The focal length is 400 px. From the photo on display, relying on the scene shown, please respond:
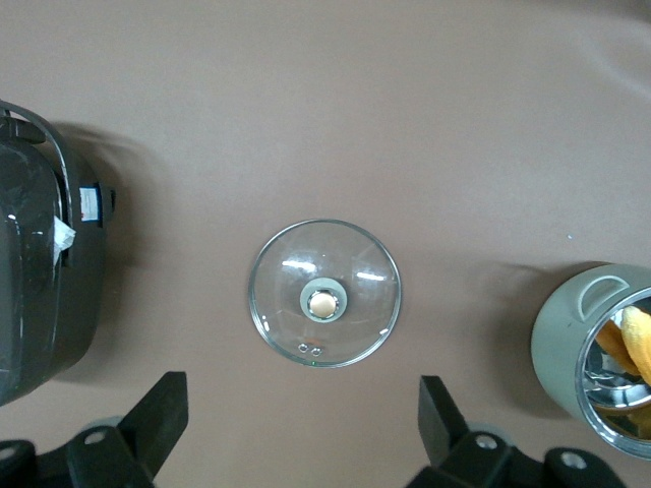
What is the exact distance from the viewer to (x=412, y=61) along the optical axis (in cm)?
58.9

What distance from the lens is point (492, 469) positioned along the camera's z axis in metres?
0.094

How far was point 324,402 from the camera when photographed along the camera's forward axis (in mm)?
651

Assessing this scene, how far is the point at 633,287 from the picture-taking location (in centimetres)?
49.2

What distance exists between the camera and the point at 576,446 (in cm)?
65.1

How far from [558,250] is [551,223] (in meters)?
0.045

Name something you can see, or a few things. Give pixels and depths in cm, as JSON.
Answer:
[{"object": "pot", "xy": [559, 347], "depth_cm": 53.9}, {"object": "lid", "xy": [326, 293], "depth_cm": 57.4}, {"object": "corn", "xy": [633, 341], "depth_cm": 56.2}]

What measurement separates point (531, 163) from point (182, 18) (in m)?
0.573

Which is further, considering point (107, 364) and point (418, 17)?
point (107, 364)

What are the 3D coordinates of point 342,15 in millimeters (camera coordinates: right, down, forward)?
(20, -347, 584)

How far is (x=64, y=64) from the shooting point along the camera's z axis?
59.7 cm

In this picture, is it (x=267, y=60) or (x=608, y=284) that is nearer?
(x=608, y=284)

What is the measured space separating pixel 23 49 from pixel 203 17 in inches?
10.98

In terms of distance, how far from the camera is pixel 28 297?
463 mm

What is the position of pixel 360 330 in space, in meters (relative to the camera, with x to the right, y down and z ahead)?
(0.051, 0.133, 0.636)

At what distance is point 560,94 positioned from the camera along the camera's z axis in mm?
590

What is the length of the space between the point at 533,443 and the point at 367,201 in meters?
0.490

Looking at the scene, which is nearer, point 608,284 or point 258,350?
point 608,284
